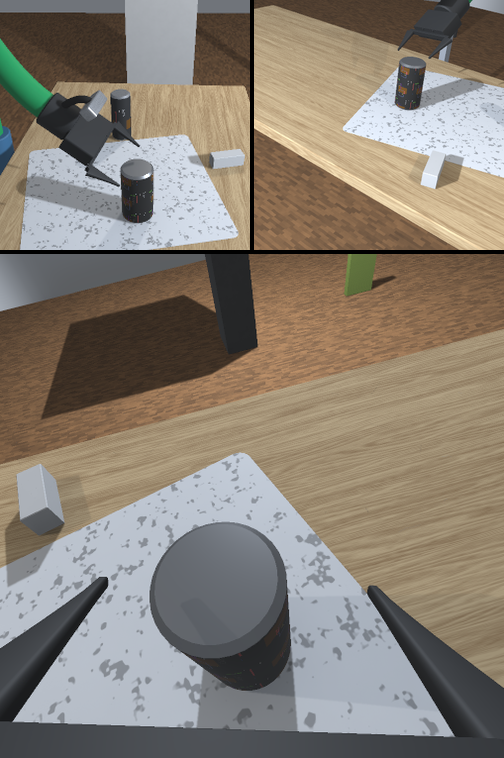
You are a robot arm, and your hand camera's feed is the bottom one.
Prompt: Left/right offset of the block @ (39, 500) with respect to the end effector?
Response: 21.3cm left

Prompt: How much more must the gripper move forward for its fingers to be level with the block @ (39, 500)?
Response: about 19.5cm

